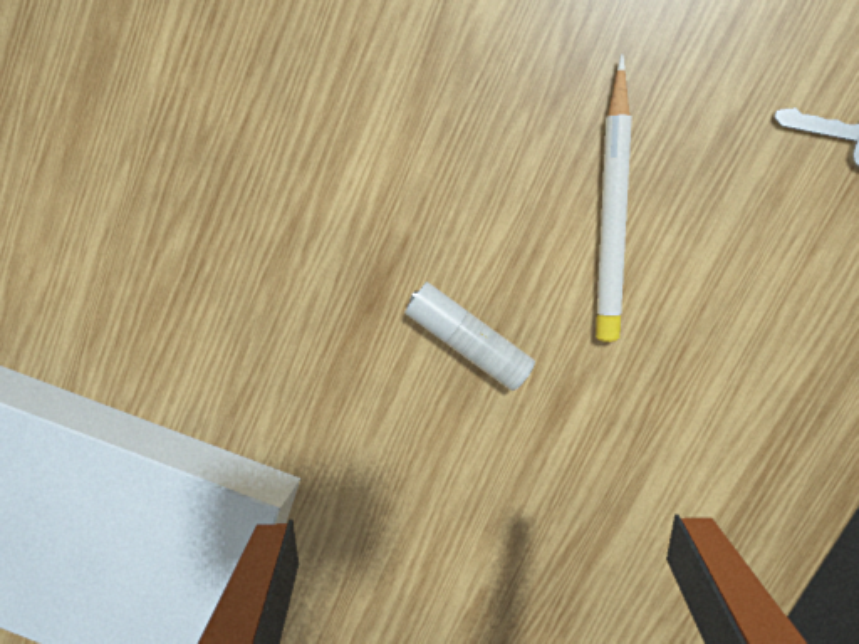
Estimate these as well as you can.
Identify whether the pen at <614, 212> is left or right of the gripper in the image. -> Right, that's it.
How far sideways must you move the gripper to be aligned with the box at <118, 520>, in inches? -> 5.1 in left or so.
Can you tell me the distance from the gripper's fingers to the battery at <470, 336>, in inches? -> Estimated at 4.0 in.
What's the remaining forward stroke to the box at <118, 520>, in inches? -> Close to 3.3 in.
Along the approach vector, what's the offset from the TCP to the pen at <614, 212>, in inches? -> 4.4 in from the fingertips.
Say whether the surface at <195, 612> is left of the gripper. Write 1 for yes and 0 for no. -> 1
